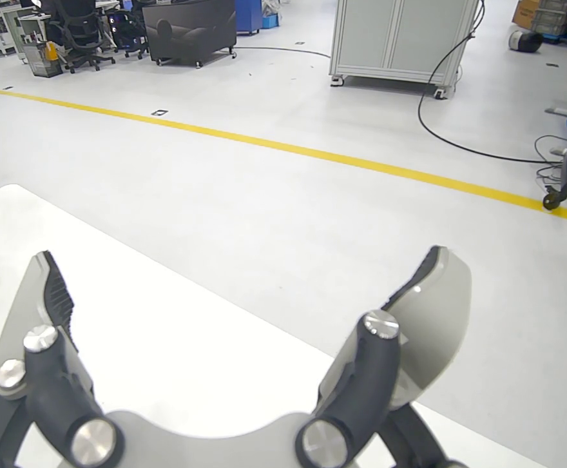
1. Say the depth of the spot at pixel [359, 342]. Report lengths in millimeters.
78 mm
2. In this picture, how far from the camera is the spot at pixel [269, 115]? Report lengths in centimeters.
235.4 cm
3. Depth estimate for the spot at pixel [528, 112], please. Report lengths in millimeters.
2466 mm
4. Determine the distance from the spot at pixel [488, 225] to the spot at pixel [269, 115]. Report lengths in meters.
1.592 m
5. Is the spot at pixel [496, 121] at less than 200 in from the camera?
Yes
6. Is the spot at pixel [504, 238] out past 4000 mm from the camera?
No
